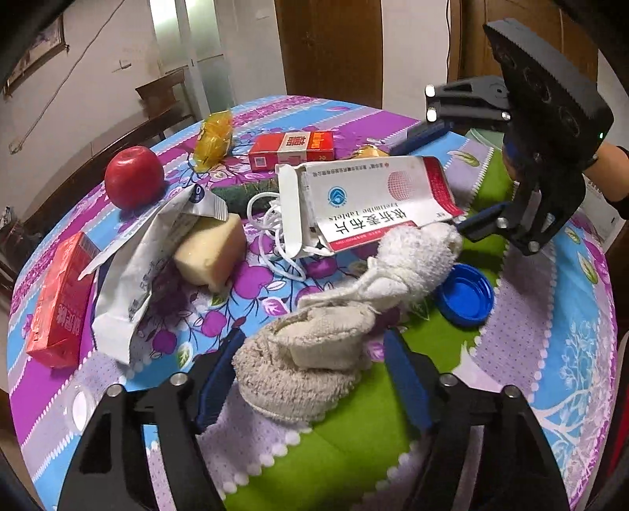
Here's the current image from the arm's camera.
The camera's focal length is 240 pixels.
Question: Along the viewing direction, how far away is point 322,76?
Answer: About 157.0 cm.

